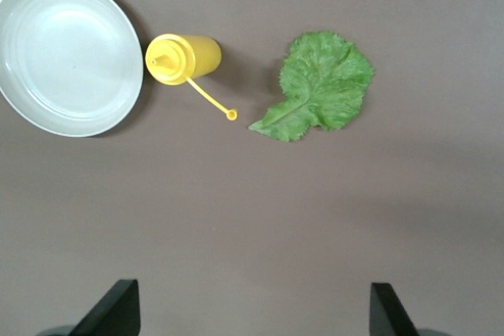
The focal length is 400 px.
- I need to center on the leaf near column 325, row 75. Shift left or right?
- right
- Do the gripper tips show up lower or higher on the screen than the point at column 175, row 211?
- lower
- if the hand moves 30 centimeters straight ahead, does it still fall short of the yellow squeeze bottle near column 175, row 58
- no
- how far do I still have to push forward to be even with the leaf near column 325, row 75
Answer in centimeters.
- 34.7 centimeters
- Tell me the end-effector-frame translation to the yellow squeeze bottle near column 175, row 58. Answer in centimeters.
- left 8.6 centimeters, up 11.7 centimeters, forward 21.3 centimeters
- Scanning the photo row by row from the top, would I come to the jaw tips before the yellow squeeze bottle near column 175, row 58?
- no
